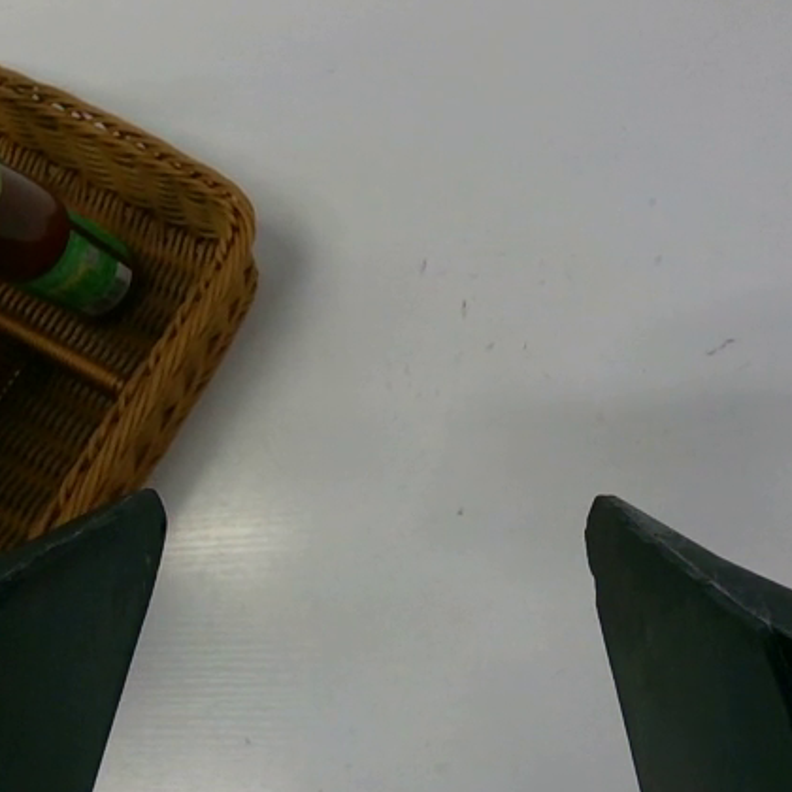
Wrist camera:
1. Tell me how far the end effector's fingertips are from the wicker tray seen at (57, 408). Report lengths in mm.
340 mm, roughly.
